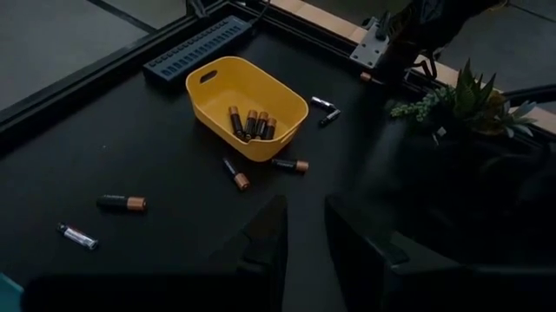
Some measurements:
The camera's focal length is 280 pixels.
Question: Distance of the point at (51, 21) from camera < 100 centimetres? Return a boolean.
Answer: False

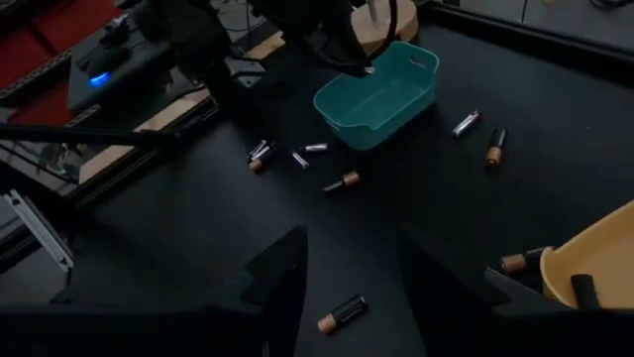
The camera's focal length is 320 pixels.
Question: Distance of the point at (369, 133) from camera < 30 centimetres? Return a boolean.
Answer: False

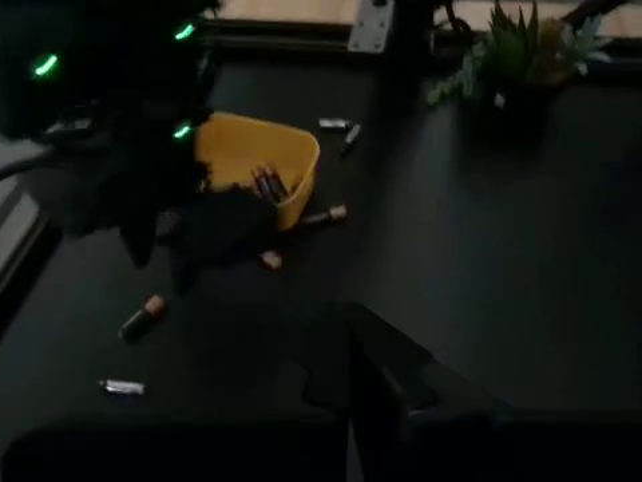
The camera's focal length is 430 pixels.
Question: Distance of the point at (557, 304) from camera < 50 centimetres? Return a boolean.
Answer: True

